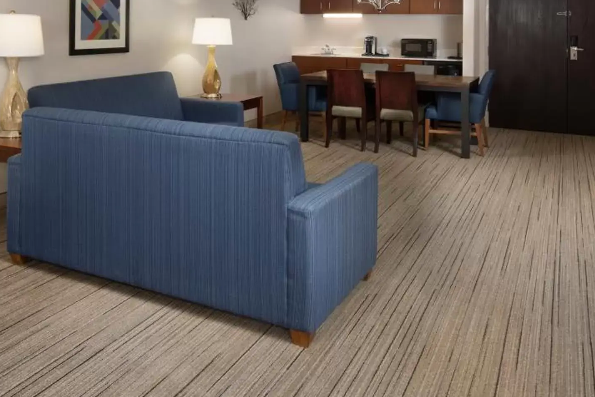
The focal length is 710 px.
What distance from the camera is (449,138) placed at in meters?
8.04

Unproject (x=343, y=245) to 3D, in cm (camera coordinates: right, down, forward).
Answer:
(19, 20, 303)

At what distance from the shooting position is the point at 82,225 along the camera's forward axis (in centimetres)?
330

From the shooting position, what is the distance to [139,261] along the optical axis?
3154 mm

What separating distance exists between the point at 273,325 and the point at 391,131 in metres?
5.30

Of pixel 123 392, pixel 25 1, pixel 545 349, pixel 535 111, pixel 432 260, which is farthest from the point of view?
pixel 535 111

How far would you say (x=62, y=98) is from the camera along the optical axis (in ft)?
15.1

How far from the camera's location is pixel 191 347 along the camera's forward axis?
2.80 meters

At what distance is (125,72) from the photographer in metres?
5.80

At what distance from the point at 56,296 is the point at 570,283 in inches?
98.2

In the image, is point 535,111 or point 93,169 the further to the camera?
point 535,111

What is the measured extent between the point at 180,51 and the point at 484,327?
4.40m

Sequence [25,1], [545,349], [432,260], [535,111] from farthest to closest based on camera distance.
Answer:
[535,111], [25,1], [432,260], [545,349]

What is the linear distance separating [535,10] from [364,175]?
616 cm

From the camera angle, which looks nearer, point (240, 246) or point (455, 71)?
point (240, 246)

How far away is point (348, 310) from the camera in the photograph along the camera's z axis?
3.21 meters

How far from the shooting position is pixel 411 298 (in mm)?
3384

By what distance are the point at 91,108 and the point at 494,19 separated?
18.1 feet

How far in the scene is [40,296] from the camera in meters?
3.26

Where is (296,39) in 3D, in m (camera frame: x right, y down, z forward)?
(-0.03, -2.10, 9.49)

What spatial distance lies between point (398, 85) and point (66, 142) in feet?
14.1

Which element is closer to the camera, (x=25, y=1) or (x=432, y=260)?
(x=432, y=260)

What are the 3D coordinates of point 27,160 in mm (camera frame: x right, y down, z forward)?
(-1324, -187, 3398)
